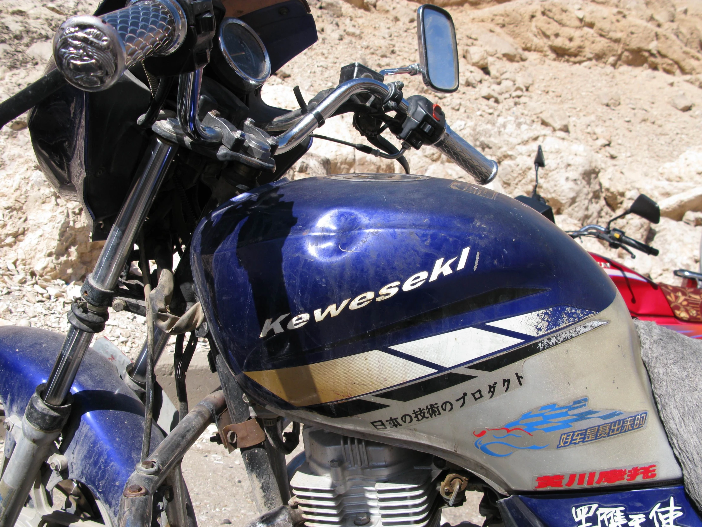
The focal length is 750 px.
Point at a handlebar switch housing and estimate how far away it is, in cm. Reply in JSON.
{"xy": [421, 123], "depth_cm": 107.6}
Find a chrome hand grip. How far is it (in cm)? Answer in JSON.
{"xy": [466, 156], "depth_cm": 114.6}
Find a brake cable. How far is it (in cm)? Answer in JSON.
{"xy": [364, 147], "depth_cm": 112.8}
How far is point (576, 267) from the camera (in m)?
0.887
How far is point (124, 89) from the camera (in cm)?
90.8
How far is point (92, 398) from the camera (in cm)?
107.1
